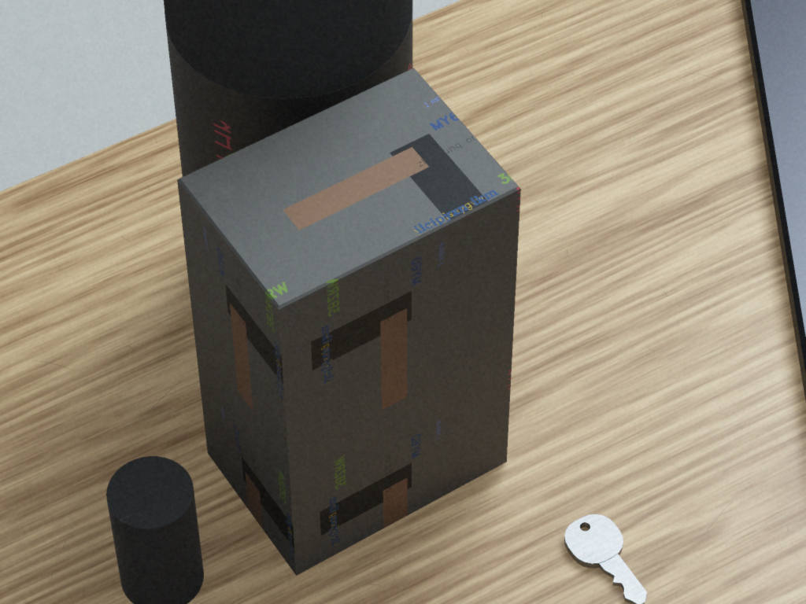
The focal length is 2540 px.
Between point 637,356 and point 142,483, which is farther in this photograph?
point 637,356

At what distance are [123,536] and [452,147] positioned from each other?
0.18 meters

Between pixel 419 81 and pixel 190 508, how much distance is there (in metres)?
0.17

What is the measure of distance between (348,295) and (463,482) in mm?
155

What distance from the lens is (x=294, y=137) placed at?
854 millimetres

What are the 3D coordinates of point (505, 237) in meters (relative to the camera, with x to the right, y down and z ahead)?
(0.035, -0.022, 0.857)

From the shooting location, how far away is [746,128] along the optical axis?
1073mm

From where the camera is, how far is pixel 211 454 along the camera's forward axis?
96.6cm

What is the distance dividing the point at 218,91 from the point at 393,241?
0.10 meters

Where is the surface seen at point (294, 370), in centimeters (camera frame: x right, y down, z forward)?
(-3.6, 2.3, 84.0)

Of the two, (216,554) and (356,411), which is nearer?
(356,411)

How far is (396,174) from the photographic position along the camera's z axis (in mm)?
844

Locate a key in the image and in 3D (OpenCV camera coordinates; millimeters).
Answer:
[603, 553], at (74, 93, 938)

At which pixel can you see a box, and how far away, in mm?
(353, 315), 837 mm

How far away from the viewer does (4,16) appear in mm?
2327

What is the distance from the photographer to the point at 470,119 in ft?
3.53

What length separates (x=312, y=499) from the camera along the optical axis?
0.90 meters

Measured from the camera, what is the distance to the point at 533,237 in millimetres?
1036
